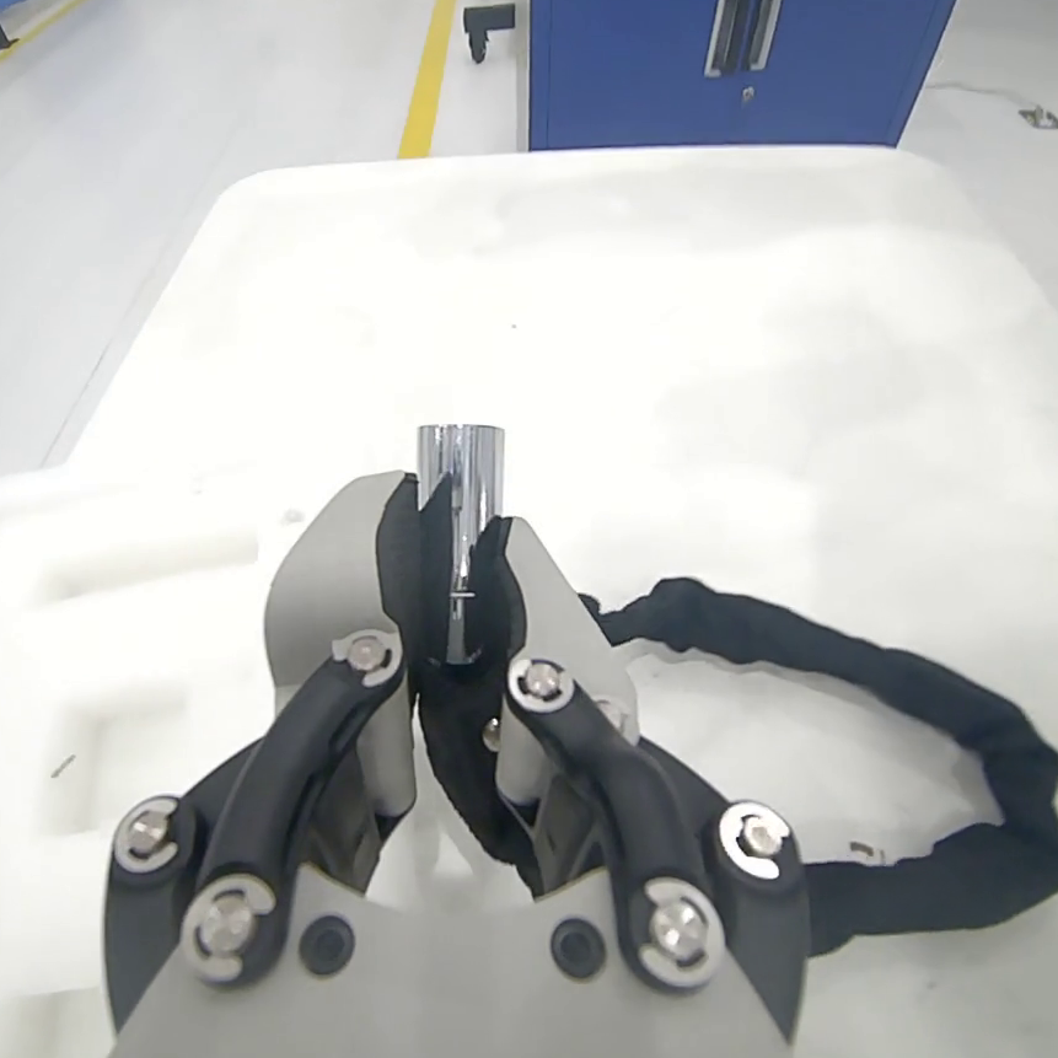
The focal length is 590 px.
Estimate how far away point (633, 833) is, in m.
0.07
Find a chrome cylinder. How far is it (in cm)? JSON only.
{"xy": [458, 488], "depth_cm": 12.4}
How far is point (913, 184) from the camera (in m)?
0.42
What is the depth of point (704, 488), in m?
0.29
